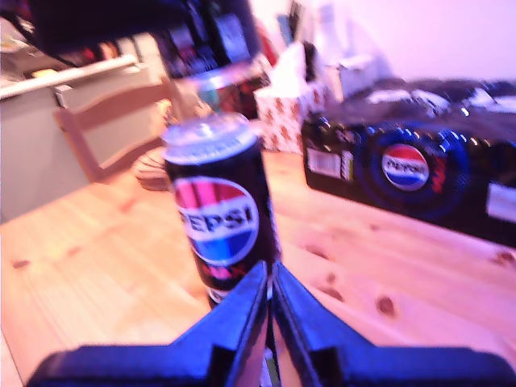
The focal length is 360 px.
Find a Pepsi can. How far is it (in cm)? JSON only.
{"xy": [214, 163], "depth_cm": 20.9}
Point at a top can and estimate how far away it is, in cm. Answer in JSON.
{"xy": [212, 139], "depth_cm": 21.1}
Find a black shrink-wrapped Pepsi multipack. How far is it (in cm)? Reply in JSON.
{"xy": [420, 149], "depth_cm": 44.4}
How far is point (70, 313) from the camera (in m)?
0.455
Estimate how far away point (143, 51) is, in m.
2.043
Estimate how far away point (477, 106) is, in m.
0.480
